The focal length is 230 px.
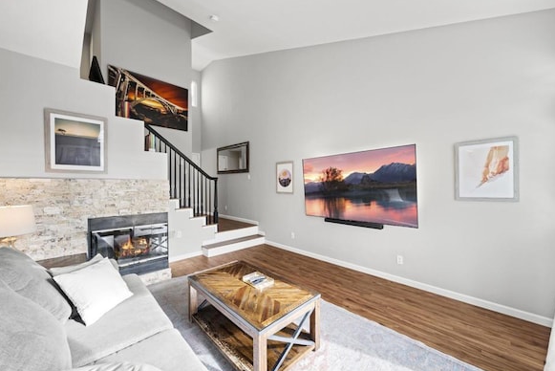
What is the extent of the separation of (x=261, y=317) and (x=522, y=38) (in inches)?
140

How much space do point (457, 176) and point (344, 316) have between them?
6.71 ft

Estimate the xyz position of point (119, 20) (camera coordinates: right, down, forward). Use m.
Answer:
(-2.88, -3.02, 4.41)

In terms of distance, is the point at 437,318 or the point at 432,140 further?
the point at 432,140

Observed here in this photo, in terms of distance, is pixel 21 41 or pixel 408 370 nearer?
pixel 408 370

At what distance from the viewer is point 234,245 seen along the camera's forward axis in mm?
4709

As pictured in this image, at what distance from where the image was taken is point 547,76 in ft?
7.15

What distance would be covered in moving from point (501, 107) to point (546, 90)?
0.34 meters

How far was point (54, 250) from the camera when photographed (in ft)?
9.82

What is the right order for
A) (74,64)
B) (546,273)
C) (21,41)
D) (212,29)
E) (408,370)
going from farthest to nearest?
1. (212,29)
2. (74,64)
3. (21,41)
4. (546,273)
5. (408,370)

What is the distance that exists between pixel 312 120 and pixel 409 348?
348 centimetres

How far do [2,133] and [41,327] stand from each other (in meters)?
2.84

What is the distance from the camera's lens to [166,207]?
3888 millimetres

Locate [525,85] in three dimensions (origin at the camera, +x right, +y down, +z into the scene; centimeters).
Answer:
(249, -100, 228)

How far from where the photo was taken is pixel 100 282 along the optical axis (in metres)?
1.80

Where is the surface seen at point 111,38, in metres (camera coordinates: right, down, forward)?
(-3.00, -2.65, 4.35)

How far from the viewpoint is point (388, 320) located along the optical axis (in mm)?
2342

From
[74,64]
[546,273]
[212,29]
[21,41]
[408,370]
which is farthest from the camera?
[212,29]

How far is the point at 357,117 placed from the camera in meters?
3.60

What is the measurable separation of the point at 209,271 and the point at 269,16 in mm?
3470

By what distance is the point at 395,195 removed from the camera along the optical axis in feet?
10.4

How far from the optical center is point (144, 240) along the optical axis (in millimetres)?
3562

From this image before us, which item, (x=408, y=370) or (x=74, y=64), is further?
(x=74, y=64)
